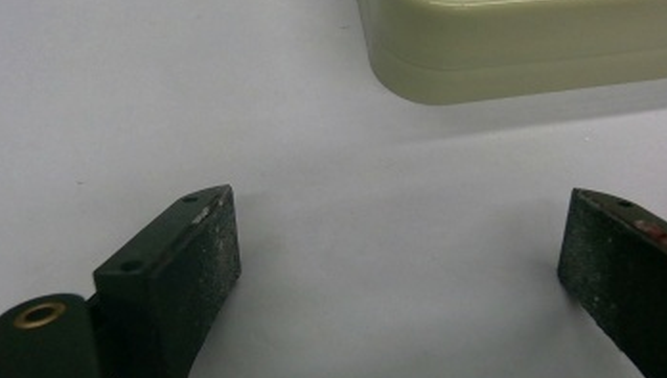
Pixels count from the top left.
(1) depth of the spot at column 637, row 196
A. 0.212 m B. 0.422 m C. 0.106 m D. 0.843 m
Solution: C.
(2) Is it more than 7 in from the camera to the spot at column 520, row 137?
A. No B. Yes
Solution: A.
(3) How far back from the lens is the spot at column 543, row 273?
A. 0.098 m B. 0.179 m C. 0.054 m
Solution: A.
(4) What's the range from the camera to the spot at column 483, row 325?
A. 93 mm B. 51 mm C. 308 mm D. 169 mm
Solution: A.
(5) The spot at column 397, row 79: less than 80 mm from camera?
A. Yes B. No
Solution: B.
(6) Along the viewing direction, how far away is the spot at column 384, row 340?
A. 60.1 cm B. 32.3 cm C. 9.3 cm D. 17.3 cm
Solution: C.
